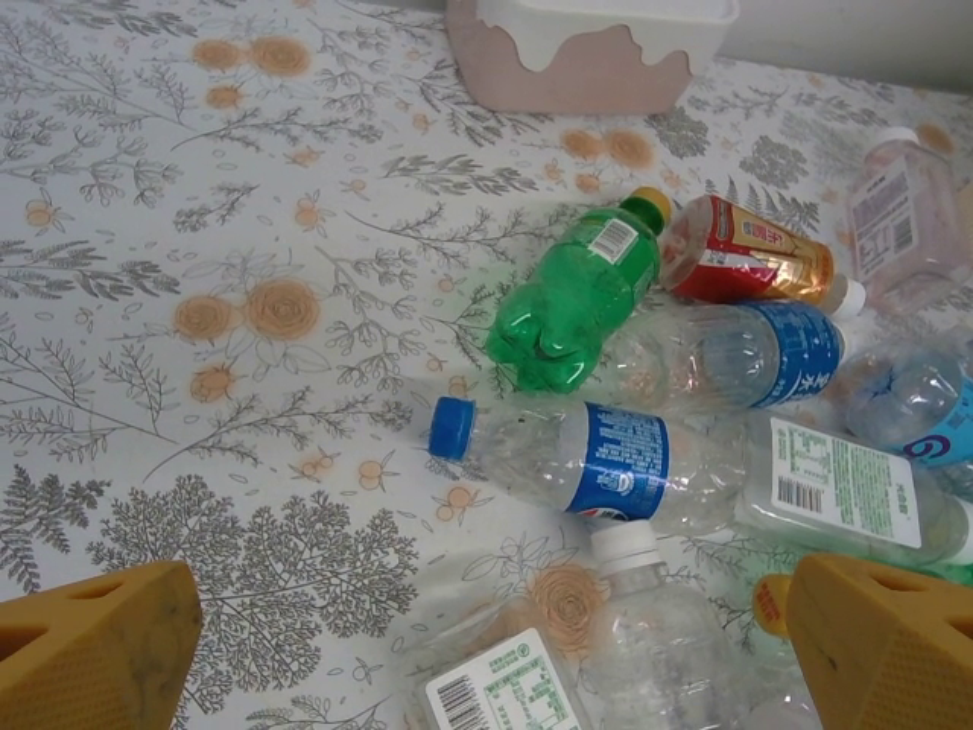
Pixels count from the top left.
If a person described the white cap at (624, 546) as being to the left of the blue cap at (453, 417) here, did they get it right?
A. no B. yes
A. no

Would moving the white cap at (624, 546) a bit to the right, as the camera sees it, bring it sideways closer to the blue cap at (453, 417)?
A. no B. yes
A. no

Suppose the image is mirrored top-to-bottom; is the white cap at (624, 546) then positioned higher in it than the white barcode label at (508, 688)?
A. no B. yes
A. no

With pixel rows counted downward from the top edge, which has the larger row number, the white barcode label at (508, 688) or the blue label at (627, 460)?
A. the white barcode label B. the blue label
A. the white barcode label

